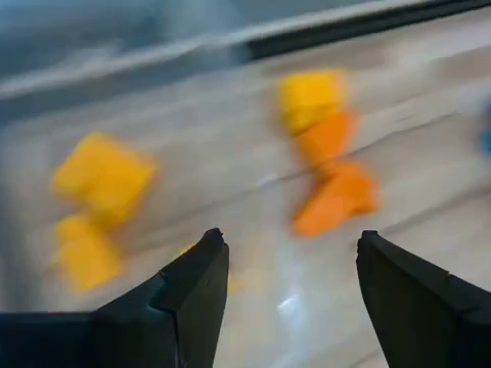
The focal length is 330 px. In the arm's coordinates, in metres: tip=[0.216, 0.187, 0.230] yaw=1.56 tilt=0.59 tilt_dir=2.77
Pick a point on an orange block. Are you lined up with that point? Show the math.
Orange block: pixel (336, 196)
Going straight down, the gripper lands at: (220, 251)
Offset right in the image ≈ 0.112 m
Offset up in the image ≈ 0.054 m
Image right, in the arm's axes = (cos(yaw), sin(yaw)) = (cos(1.56), sin(1.56)) = (0.011, 1.000)
Image up, in the arm's axes = (-sin(yaw), cos(yaw)) = (-1.000, 0.011)
Move = offset right × image right + offset up × image up = 0.112 × (0.011, 1.000) + 0.054 × (-1.000, 0.011) = (-0.053, 0.113) m
New position = tip + move = (0.216, 0.187) + (-0.053, 0.113) = (0.163, 0.300) m
Length of the move = √((-0.053)² + 0.113²) = 0.125 m
Lined up (within 0.02 m)? 0.125 ≥ 0.02, so no
